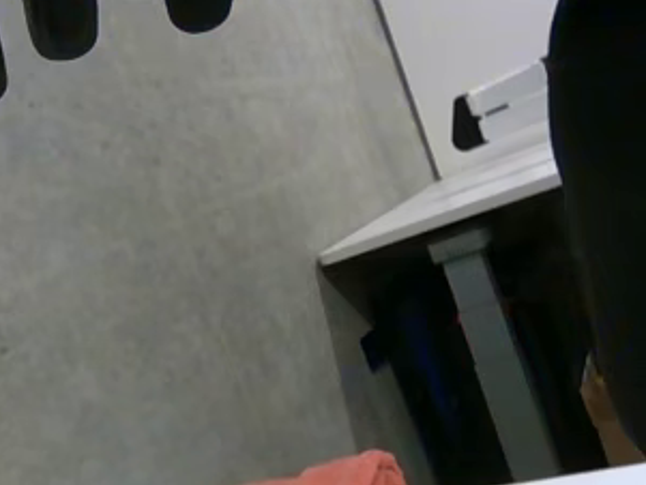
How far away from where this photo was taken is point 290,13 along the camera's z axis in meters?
2.070

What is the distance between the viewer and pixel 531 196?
176.2cm

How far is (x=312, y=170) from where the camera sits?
190.4cm

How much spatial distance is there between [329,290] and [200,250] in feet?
1.559

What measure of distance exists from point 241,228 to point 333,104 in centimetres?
70.8

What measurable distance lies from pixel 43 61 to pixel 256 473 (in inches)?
27.74

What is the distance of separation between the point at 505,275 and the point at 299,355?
18.22 inches

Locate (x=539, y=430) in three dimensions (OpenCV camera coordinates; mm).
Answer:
(423, 372, 1680)

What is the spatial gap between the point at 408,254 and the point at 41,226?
104.2cm

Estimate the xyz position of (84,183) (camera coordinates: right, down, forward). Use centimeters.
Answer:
(-33.4, -8.3, 116.9)

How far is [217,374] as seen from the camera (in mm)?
1318

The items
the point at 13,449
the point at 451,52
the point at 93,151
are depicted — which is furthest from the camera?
the point at 451,52

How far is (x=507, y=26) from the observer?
2520mm

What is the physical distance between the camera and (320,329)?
1.712 m

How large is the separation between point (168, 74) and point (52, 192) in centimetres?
43.6

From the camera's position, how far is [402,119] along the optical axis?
8.701 feet

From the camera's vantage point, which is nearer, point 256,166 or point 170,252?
point 170,252

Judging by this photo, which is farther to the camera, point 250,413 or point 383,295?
point 383,295

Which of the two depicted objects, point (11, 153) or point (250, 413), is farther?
point (250, 413)

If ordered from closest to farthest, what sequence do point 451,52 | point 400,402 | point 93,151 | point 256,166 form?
point 93,151 → point 256,166 → point 400,402 → point 451,52

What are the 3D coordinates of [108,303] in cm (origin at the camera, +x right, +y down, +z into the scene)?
(-29.3, 8.3, 112.9)

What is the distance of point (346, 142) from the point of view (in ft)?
7.050

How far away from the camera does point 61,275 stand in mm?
1061
